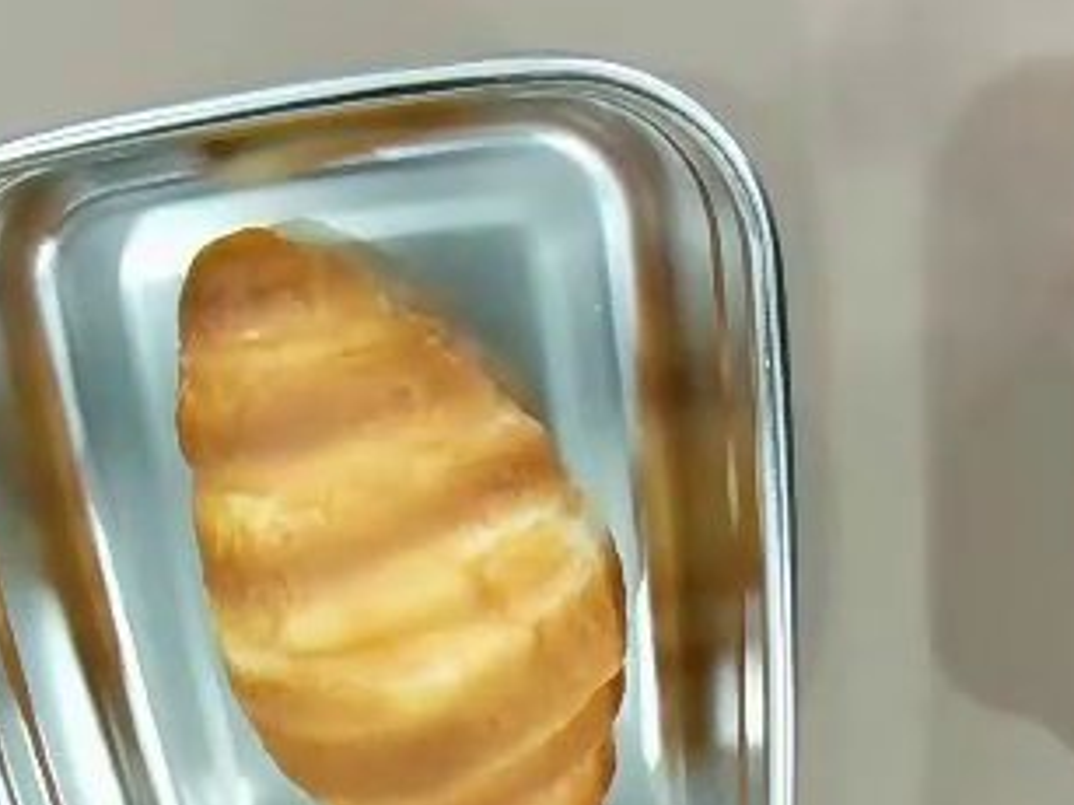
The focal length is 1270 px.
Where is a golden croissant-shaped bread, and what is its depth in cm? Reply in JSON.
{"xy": [411, 568], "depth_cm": 18.9}
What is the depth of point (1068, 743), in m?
0.255
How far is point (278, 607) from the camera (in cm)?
19.1
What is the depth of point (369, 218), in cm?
21.0
